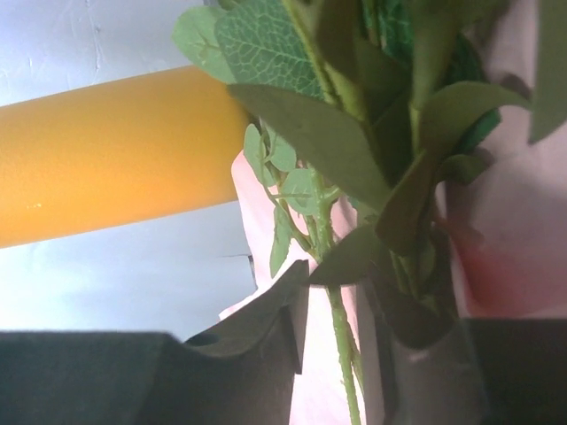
In standard image coordinates, is the x value of the yellow vase greater than half the image width?
A: no B: yes
A: no
If this photo were printed mirror-reversed across a two-page spread, which page would the yellow vase be on, right or left?
A: left B: right
B: right
